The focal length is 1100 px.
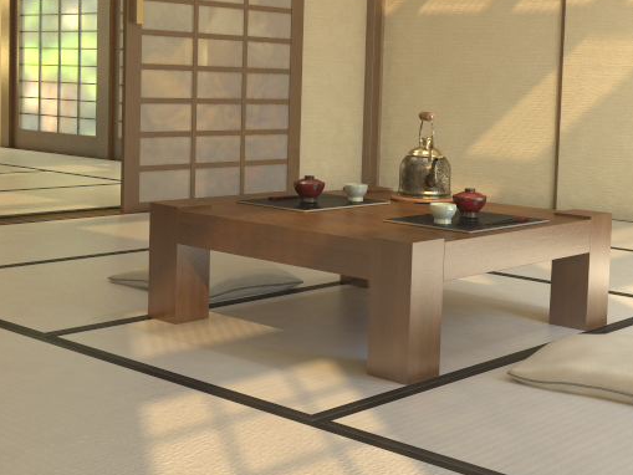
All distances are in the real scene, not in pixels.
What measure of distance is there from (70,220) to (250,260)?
1.80 metres

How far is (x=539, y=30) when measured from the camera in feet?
21.1

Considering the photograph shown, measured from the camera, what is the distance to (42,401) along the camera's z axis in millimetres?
2511

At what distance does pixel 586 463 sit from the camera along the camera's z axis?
7.17 ft

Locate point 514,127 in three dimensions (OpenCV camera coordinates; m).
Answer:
(1.20, -0.67, 6.62)

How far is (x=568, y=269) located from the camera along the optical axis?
11.0 ft

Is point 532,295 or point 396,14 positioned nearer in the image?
point 532,295

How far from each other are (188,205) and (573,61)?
366 centimetres

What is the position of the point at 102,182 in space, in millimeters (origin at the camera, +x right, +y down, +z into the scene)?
(-1417, -370, 7360)

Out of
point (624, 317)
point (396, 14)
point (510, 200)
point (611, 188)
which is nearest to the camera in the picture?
point (624, 317)

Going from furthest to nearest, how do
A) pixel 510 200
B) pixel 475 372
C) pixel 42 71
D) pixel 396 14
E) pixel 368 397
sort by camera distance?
pixel 42 71, pixel 396 14, pixel 510 200, pixel 475 372, pixel 368 397

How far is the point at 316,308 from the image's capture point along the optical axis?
3.55 m

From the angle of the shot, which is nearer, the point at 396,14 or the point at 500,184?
the point at 500,184

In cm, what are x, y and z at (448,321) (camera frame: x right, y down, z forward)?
(41, 26, 342)

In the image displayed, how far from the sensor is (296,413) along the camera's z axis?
2462mm

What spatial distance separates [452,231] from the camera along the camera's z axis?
293 cm

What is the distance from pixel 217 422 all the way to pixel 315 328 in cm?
92

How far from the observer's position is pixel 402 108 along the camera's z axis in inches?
283

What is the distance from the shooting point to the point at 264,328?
10.7 ft

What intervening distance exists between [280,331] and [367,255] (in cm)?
58

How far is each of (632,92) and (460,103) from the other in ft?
3.89

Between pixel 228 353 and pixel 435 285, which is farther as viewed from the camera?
pixel 228 353

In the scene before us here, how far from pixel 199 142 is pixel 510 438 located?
4.08 m
